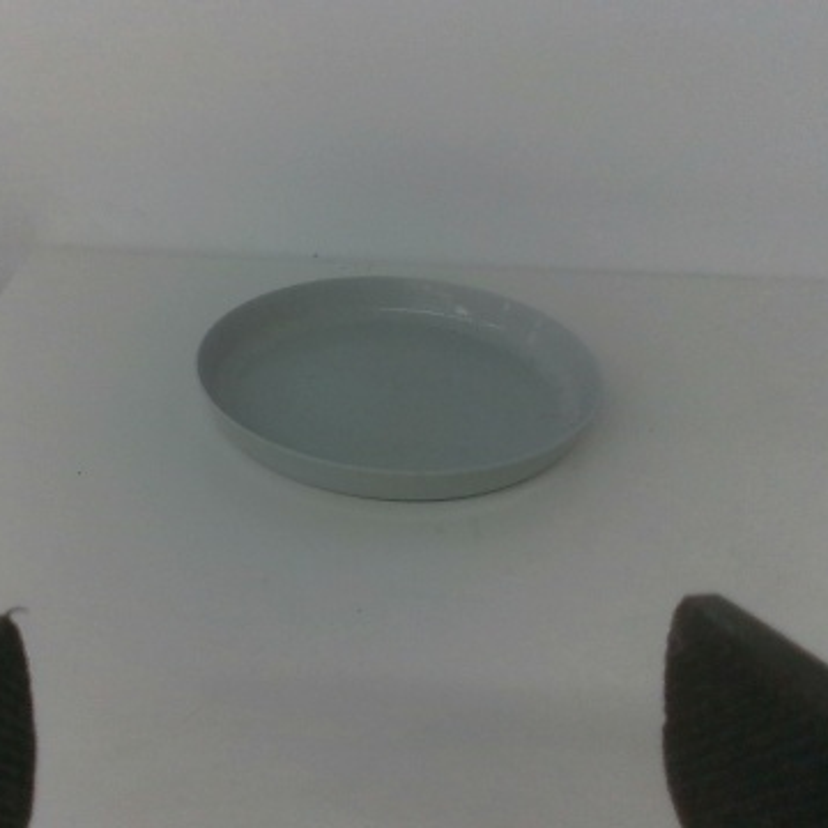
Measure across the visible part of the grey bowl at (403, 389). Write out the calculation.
Actual span ≈ 17.7 cm
Edges: (203, 387), (599, 387)
Apparent span = 599 - 203 = 396 px
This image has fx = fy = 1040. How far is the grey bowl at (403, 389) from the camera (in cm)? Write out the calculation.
Depth = focal length * actual span / apparent span = 1040 * 17.7 / 396 = 46.5 cm
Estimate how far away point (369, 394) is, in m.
0.478
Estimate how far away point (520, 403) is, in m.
0.473
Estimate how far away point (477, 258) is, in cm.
61.5
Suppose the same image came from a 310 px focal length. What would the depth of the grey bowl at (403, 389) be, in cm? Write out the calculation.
Depth = focal length * actual span / apparent span = 310 * 17.7 / 396 = 13.9 cm
